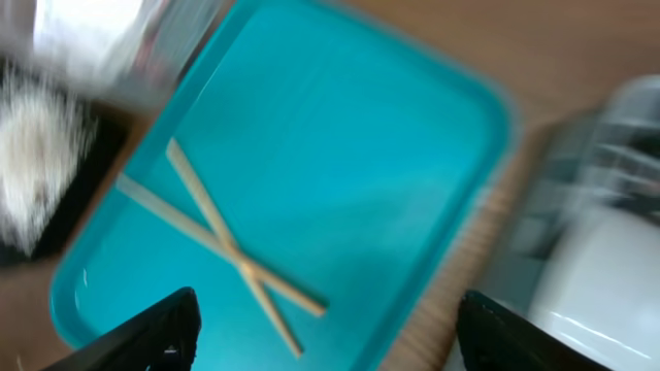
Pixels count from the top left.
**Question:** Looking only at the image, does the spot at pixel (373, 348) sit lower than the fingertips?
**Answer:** Yes.

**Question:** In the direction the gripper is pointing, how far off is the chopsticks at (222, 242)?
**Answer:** About 19.2 centimetres.

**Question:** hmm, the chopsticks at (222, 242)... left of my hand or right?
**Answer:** Left.

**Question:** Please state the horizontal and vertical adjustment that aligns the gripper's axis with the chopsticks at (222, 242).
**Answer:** Left by 10.0 centimetres, down by 11.0 centimetres.

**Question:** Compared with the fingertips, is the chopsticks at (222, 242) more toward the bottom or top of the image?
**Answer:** Top.

